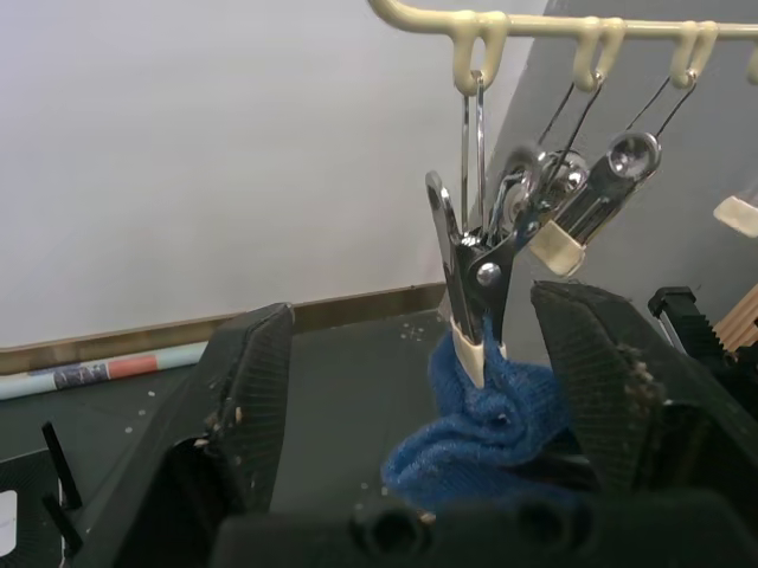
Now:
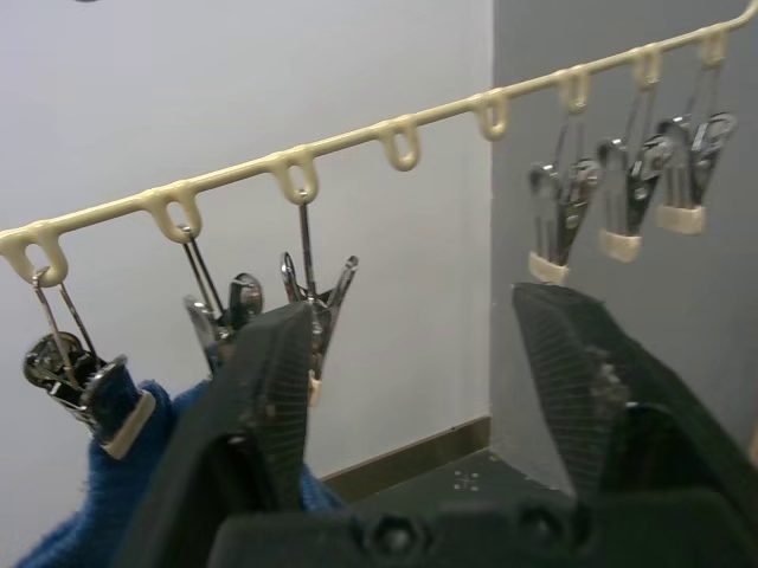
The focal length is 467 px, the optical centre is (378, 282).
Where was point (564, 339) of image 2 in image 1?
on the gripper
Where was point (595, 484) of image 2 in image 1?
on the gripper
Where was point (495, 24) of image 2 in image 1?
out of view
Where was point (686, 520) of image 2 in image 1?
on the gripper
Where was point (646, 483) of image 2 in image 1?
on the gripper
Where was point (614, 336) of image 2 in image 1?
on the gripper
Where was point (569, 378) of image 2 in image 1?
on the gripper
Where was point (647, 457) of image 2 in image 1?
on the gripper
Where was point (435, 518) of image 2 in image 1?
on the gripper
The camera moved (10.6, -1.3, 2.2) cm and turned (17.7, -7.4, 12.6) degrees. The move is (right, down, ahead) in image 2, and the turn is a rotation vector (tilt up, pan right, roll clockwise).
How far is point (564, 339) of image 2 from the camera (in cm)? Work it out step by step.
Same point in image 1: it moves with the camera, so can't triangulate
Depth by eye ≈ 8.1 cm
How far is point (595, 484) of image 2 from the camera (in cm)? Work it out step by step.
Same point in image 1: it moves with the camera, so can't triangulate
Depth by eye ≈ 7.2 cm
